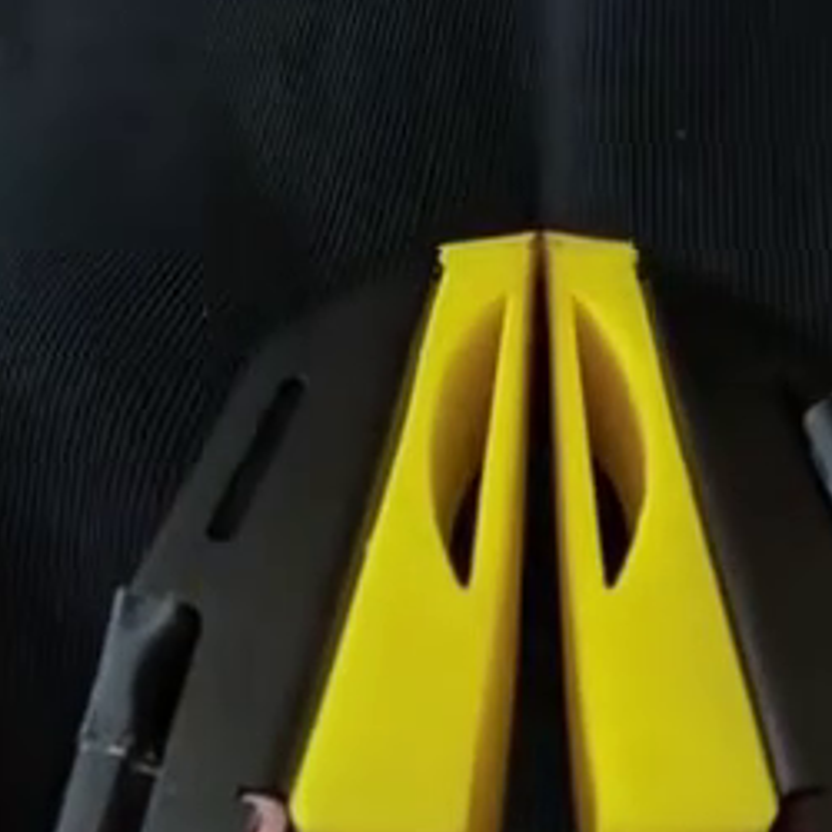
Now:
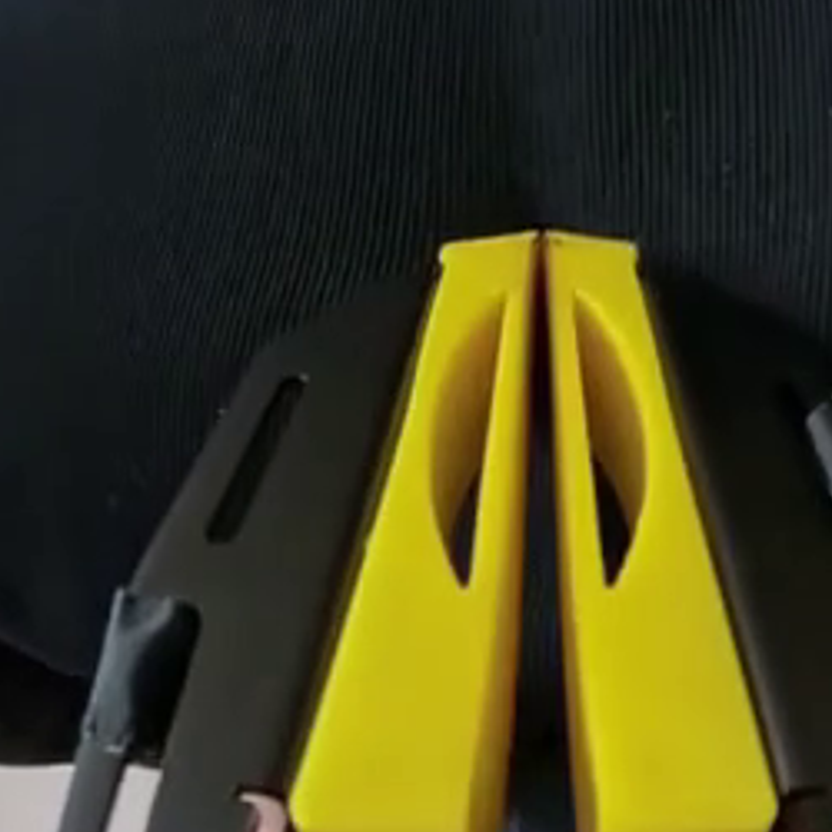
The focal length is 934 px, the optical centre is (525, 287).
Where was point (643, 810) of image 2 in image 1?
on the gripper
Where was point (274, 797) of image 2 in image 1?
on the gripper
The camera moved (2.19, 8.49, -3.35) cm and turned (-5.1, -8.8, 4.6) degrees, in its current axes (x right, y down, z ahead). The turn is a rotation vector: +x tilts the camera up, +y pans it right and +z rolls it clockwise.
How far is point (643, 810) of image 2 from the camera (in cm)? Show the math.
Match in image 1: it moves with the camera, so can't triangulate
Depth by eye: about 6.0 cm
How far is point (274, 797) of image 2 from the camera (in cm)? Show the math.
Match in image 1: it moves with the camera, so can't triangulate
Depth by eye: about 6.1 cm
